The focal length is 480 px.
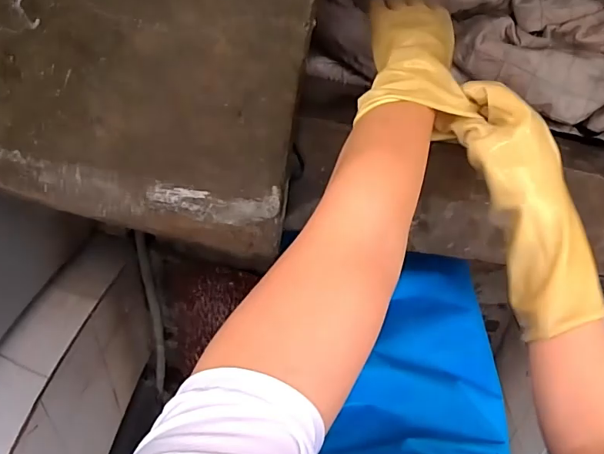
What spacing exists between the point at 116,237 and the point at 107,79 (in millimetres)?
931

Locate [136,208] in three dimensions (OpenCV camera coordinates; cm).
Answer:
(-17.6, -1.2, 47.9)

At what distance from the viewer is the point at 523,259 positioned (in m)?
0.350

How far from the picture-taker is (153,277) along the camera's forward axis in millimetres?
1416

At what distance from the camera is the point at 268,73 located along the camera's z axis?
0.416 m

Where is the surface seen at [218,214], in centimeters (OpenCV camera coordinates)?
(-8.5, -1.0, 47.1)

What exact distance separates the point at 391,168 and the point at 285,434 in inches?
6.75

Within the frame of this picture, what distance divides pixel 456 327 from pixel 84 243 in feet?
3.207

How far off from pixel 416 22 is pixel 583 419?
400 mm

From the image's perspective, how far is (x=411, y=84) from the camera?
14.12 inches

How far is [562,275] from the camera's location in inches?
12.70

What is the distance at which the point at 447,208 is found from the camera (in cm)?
52.3

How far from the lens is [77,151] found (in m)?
0.469

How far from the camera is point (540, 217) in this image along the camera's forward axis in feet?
1.102

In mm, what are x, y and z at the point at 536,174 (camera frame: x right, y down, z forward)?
(184, -39, 341)

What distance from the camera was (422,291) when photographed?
0.725 meters
